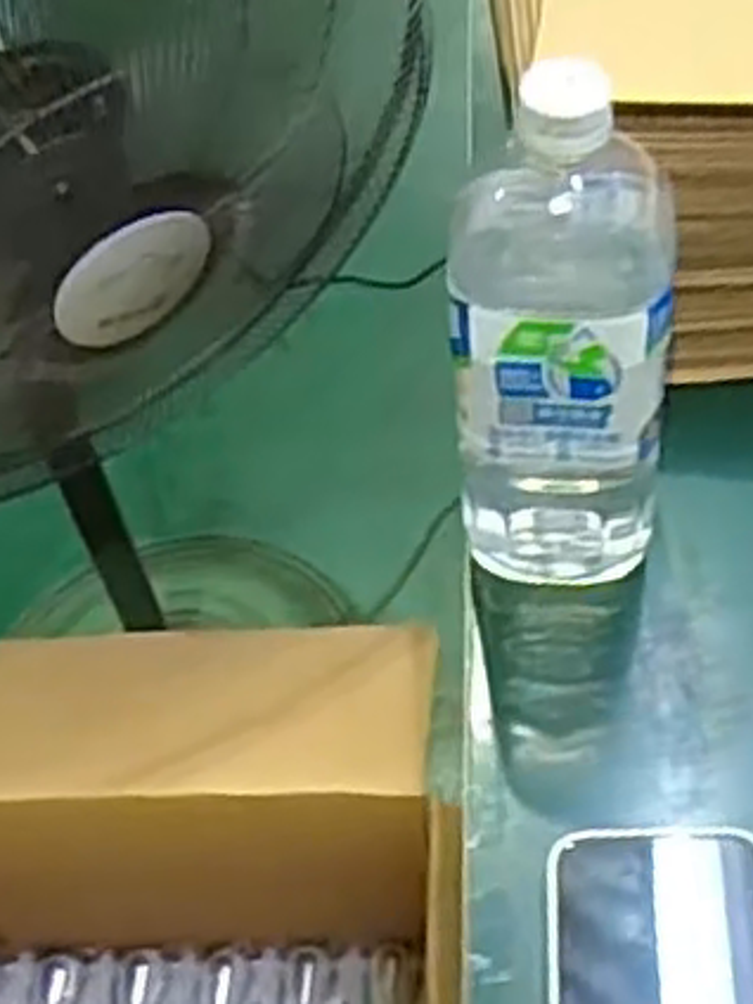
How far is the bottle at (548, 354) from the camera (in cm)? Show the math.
Edge pixels: (561, 56), (561, 586)
Real size: about 20.4 cm
Apparent size = 586 - 56 = 530 px
Focal length: about 1430 px
Depth = focal length * real size / apparent size = 1430 * 20.4 / 530 = 55.0 cm
